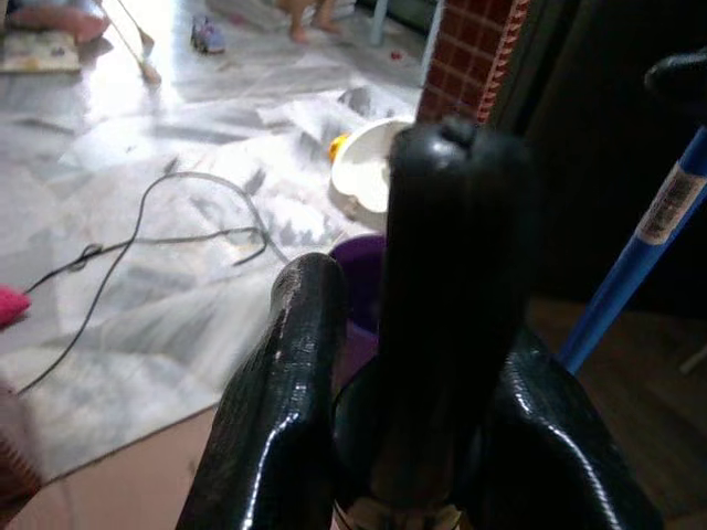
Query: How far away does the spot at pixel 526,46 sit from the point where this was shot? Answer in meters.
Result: 0.802 metres
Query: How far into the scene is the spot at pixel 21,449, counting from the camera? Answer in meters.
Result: 0.706 metres
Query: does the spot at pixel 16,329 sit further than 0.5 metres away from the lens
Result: yep
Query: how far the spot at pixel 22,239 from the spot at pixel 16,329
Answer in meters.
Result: 0.291 metres
